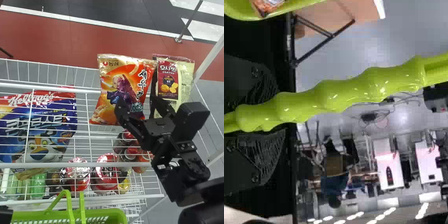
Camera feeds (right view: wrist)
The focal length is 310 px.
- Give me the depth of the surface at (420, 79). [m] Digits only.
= 0.149
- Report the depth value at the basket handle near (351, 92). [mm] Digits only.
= 155
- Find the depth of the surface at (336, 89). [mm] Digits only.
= 157
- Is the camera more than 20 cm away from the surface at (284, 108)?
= No
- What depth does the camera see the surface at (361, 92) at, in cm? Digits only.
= 15.4
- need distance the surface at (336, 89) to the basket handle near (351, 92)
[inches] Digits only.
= 0.3
